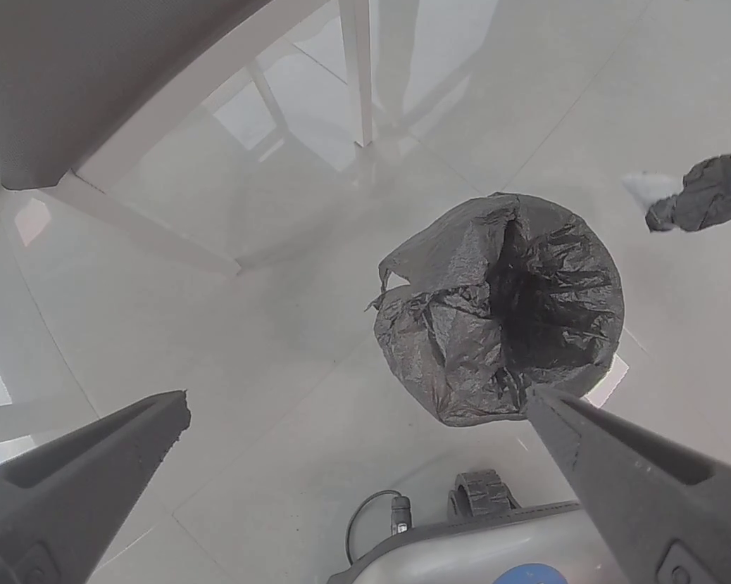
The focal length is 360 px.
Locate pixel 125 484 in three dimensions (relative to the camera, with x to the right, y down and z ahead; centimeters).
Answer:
(-5.4, 4.7, 7.1)

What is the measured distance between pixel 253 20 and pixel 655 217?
592mm

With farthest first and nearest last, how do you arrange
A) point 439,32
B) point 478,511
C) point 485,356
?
point 439,32
point 478,511
point 485,356

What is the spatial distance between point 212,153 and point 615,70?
915 mm

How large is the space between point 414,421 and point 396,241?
0.295m

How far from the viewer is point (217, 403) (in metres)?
0.584

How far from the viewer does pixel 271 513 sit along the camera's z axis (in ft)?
1.854

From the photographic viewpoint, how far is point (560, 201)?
61.9 centimetres

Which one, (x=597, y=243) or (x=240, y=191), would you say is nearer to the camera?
(x=597, y=243)

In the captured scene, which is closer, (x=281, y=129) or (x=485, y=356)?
(x=485, y=356)

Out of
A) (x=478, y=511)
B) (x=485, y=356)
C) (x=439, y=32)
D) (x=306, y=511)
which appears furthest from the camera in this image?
(x=439, y=32)

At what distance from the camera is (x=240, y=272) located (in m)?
0.606

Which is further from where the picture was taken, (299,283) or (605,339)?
(299,283)

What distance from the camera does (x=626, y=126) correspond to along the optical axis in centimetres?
62.7

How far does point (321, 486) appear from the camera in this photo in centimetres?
57.0

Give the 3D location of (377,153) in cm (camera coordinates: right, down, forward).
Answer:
(2.4, -24.8, 62.7)

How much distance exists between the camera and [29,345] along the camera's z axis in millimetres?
592

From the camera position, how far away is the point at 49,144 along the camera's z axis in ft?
0.554

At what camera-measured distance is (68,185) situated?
217 mm

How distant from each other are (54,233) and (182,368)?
42.6 centimetres

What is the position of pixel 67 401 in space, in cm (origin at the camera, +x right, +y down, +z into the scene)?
(-56.9, 24.1, 58.2)

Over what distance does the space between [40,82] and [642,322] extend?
86.9cm

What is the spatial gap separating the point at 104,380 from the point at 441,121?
2.640 ft
